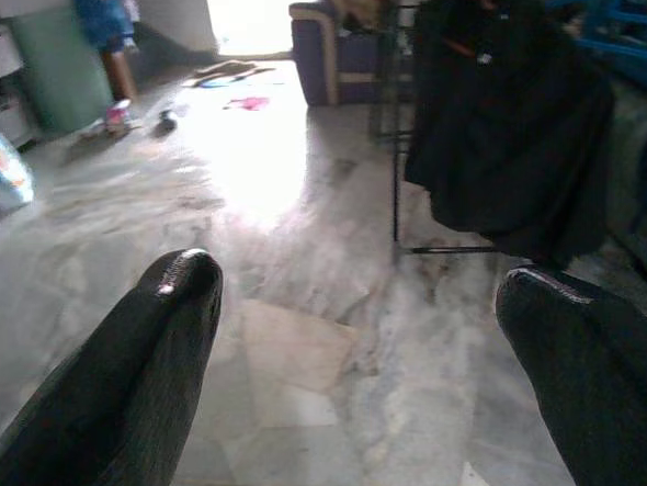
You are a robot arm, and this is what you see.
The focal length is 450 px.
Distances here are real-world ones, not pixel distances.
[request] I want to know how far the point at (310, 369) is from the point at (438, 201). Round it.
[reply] Somewhere around 47 cm.
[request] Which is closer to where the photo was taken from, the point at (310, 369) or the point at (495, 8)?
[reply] I'd say the point at (495, 8).
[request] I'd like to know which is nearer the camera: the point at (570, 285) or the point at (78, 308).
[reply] Pretty sure it's the point at (570, 285).
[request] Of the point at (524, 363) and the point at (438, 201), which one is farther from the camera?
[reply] The point at (438, 201) is further.
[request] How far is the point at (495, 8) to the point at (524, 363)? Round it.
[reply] 65 cm or so.
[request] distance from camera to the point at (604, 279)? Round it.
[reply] About 114 cm from the camera.
